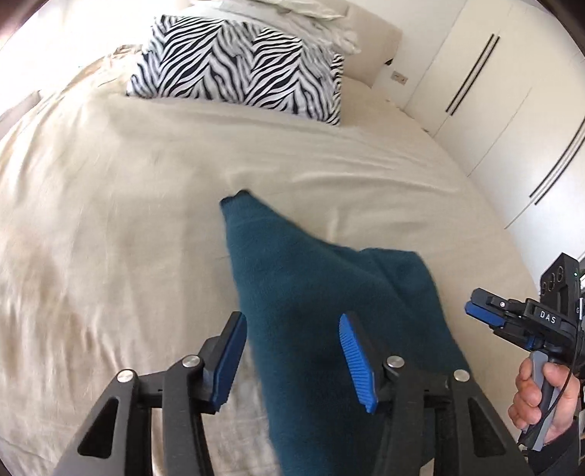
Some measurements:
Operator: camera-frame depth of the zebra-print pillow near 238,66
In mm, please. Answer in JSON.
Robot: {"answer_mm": 468}
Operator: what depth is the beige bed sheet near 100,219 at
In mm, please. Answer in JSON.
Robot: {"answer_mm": 199}
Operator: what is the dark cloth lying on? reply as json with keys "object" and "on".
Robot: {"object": "dark cloth", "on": "bed"}
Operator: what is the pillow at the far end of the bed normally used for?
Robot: resting your head on
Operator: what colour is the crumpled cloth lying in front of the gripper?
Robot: dark teal blue
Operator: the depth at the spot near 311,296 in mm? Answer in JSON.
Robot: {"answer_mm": 180}
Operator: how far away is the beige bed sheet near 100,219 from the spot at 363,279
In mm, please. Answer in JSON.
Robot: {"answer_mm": 288}
